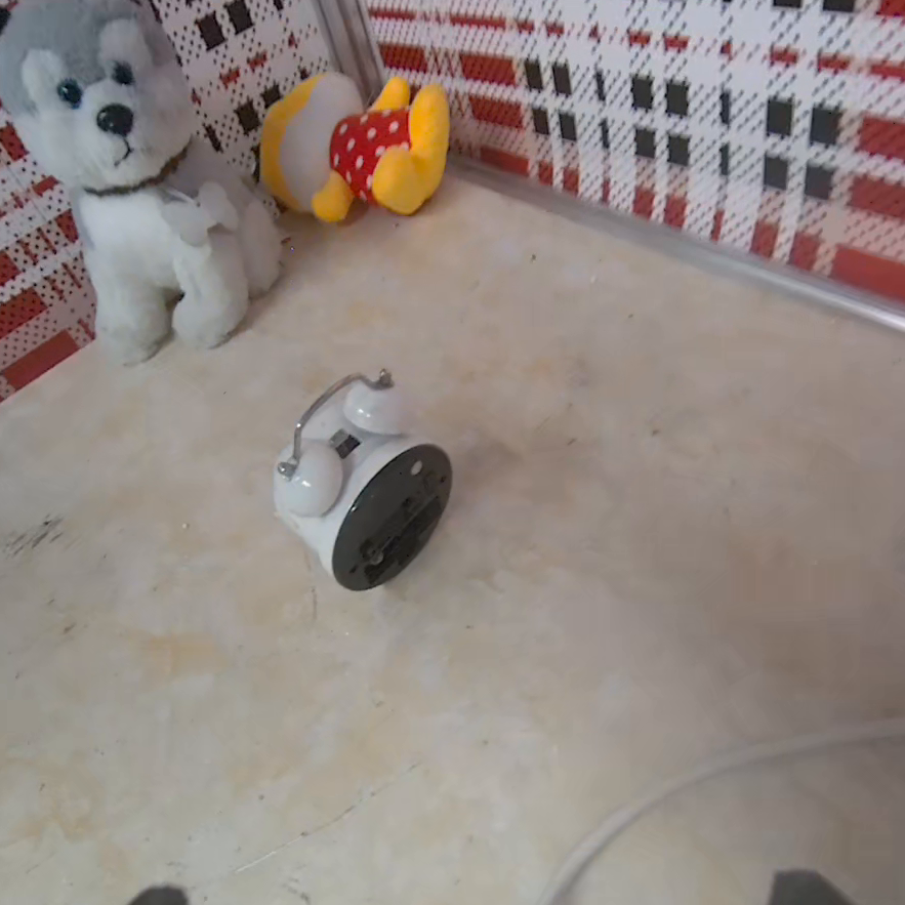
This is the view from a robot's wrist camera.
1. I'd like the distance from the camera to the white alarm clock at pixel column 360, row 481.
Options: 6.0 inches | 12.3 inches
12.3 inches
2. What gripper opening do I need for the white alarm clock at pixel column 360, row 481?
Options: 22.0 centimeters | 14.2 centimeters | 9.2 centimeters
9.2 centimeters
